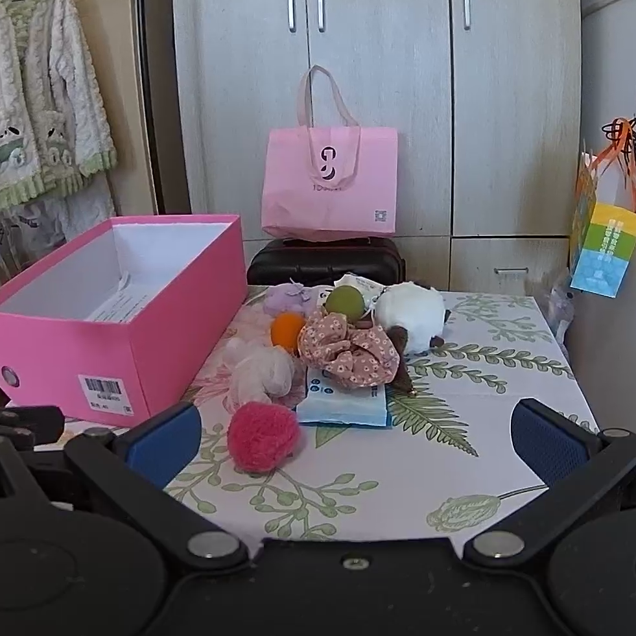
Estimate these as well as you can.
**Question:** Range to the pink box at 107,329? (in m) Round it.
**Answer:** 0.34 metres.

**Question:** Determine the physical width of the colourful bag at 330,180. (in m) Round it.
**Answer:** 0.31 metres.

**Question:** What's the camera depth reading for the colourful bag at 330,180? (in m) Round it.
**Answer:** 1.10 metres.

